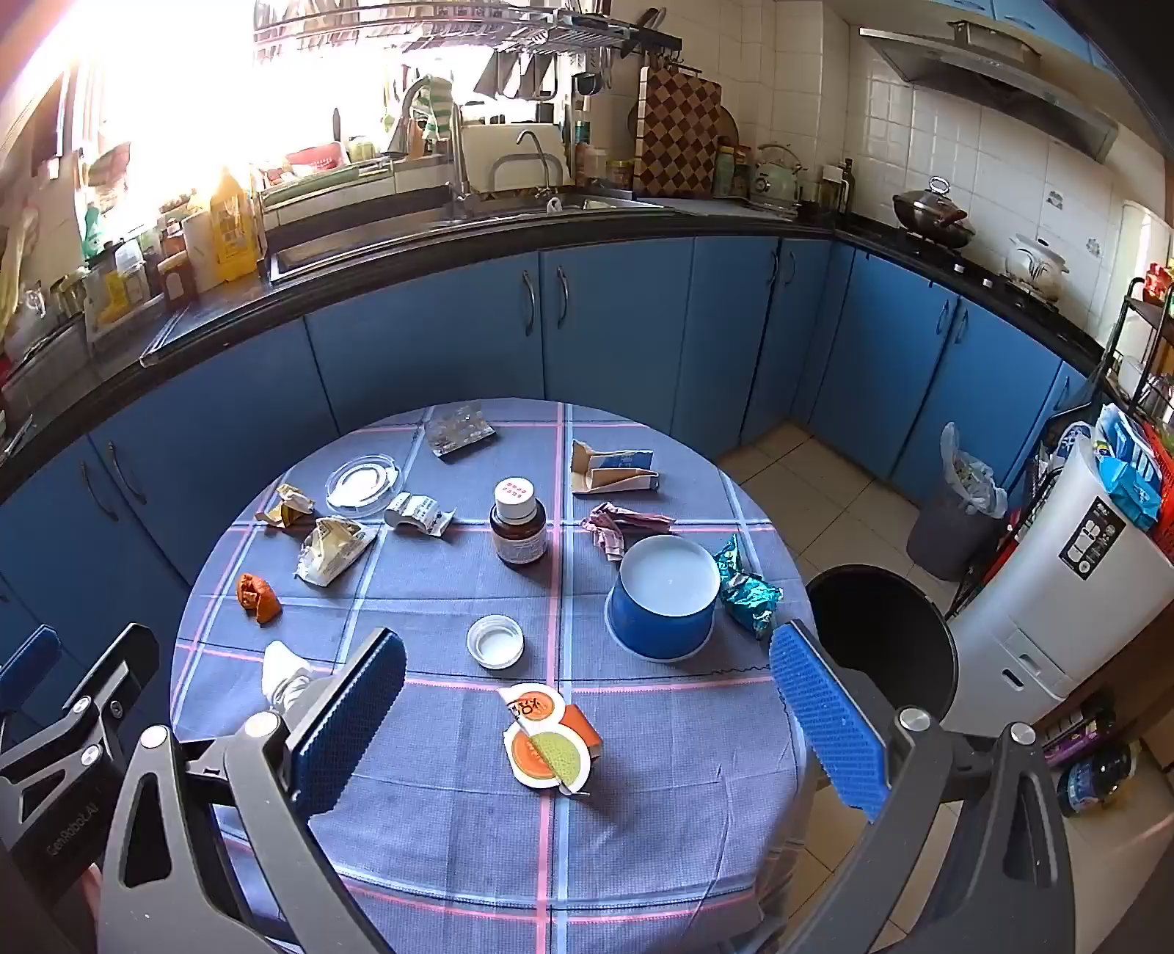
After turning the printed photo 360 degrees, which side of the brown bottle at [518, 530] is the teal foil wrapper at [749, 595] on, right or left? right
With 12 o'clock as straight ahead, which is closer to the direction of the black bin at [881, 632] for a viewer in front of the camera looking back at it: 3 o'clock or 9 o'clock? 9 o'clock
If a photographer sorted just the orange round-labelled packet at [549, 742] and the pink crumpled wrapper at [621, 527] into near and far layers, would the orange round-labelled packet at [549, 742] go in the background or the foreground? the foreground
